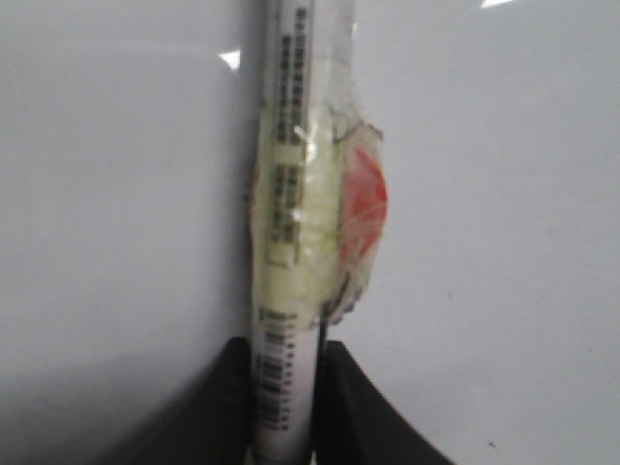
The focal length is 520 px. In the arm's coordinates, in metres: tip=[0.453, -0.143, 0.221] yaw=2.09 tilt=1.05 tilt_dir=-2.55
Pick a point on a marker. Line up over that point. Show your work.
Marker: at (288, 210)
Going straight down, the gripper lands at: (281, 378)
Error right in the picture ≈ 0.005 m
Error up in the picture ≈ 0.007 m
Picture right, in the arm's axes = (cos(yaw), sin(yaw)) = (cos(2.09), sin(2.09)) = (-0.496, 0.868)
Picture up, in the arm's axes = (-sin(yaw), cos(yaw)) = (-0.868, -0.496)
Move = error right × picture right + error up × picture up = 0.005 × (-0.496, 0.868) + 0.007 × (-0.868, -0.496) = (-0.009, 0.001) m
Target = tip + move = (0.453, -0.143) + (-0.009, 0.001) = (0.444, -0.142) m
Length of the move = √((-0.009)² + 0.001²) = 0.009 m
Lined up before the move (within 0.02 m)? 0.009 < 0.02, so yes
